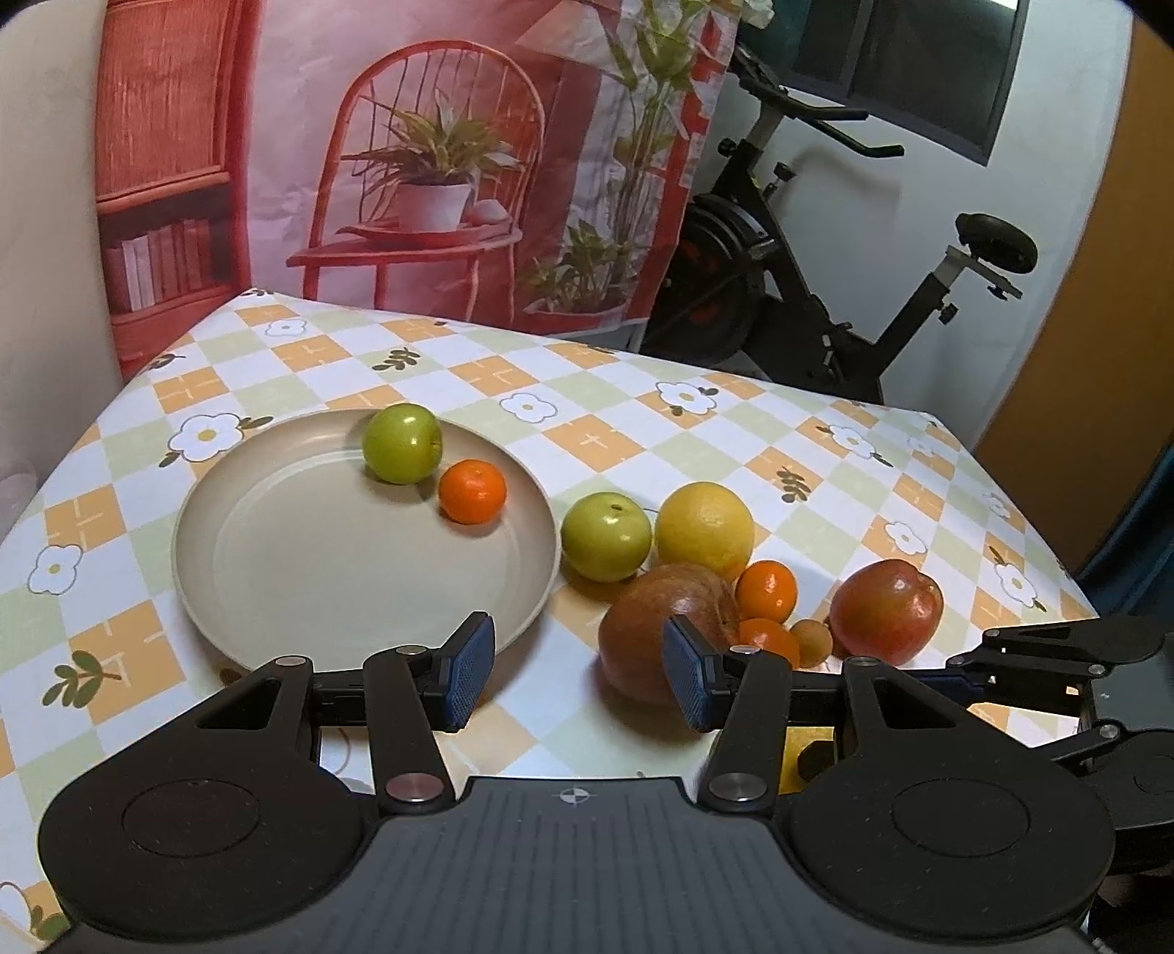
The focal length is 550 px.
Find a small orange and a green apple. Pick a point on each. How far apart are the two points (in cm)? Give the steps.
Small orange: at (472, 491), depth ≈ 28.6 cm
Green apple: at (402, 443), depth ≈ 28.8 cm
Offset in the image plane ≈ 4.7 cm
Depth offset = 28.8 - 28.6 = 0.2 cm
Straight-line distance = √(offset in the image plane² + depth offset²) = √(4.7² + 0.2²) = 4.7 cm
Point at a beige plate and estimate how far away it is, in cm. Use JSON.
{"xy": [294, 558], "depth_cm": 24.9}
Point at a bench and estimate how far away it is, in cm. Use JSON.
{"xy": [588, 410], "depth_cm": 42.9}
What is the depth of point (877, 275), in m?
1.270
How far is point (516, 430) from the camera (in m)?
0.387
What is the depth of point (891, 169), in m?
1.117
